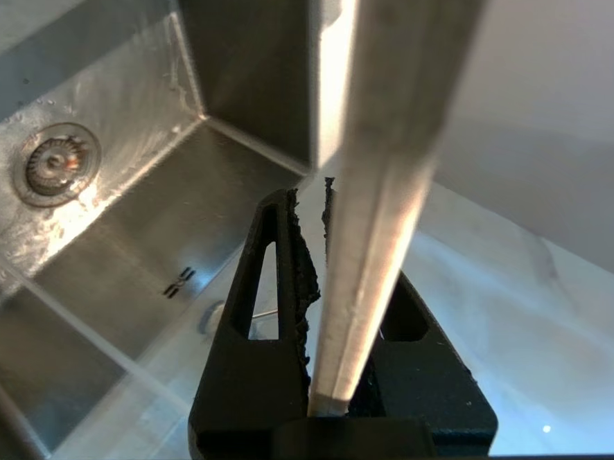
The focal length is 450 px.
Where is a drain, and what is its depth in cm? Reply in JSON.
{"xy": [59, 155], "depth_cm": 54.9}
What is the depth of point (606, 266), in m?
0.66
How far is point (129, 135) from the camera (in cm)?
62.3
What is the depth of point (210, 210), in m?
0.64
